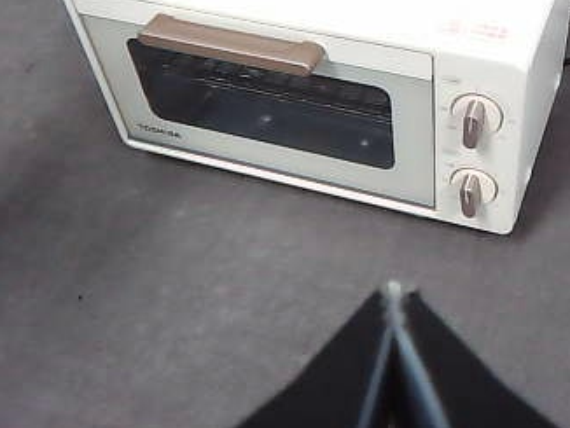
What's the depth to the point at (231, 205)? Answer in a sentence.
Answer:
I'd say 0.716 meters.
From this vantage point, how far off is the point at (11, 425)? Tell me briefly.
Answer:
0.608 meters.
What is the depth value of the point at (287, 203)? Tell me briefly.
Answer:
About 0.709 meters from the camera.
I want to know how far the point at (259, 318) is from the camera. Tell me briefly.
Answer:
Roughly 0.636 meters from the viewpoint.
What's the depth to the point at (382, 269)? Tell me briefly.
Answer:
Approximately 0.650 meters.
